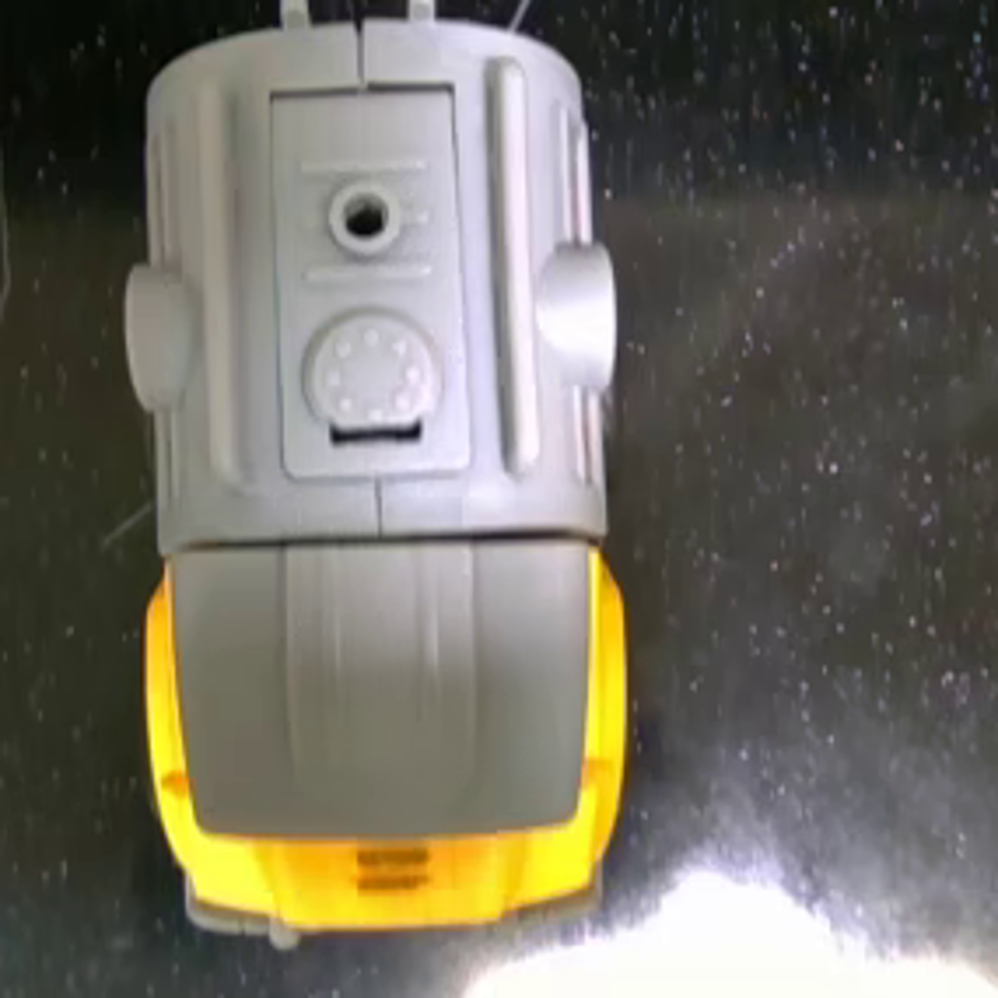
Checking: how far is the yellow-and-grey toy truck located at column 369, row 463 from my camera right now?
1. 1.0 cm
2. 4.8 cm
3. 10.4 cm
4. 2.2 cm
3.

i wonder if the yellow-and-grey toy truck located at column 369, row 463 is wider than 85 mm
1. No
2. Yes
1.

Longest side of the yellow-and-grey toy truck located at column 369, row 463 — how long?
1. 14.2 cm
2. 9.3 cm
2.

